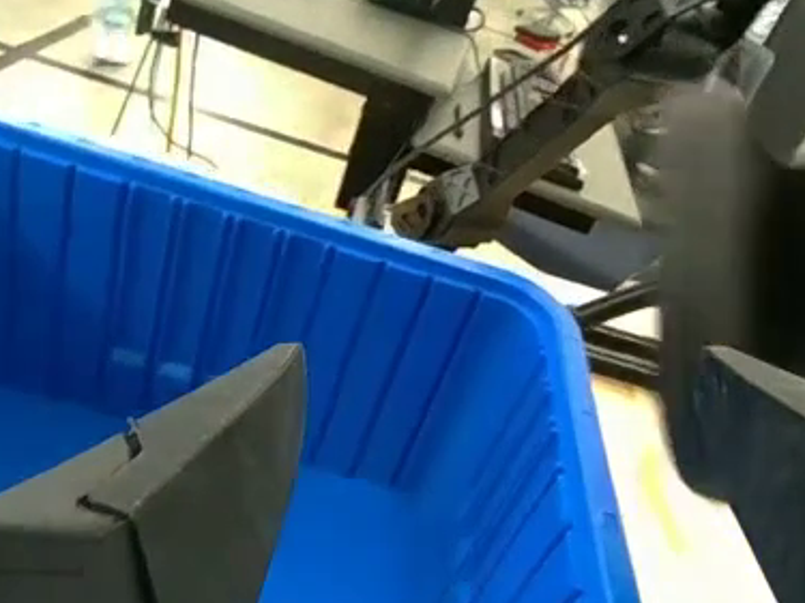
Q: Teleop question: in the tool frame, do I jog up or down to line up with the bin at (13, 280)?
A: Down.
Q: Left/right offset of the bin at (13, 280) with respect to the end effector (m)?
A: Left by 0.287 metres.
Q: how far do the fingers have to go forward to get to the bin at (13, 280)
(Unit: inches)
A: 12.4 inches.
